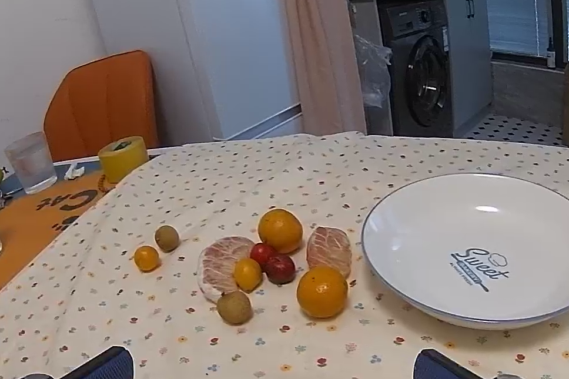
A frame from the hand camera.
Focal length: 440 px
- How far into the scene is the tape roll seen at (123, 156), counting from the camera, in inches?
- 25.9 inches
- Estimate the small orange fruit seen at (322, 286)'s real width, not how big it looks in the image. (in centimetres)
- 3.8 centimetres
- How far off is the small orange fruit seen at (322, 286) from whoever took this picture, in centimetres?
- 32.3 centimetres
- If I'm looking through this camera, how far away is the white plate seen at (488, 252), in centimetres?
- 35.1 centimetres
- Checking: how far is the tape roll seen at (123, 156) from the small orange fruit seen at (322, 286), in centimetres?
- 46.5 centimetres
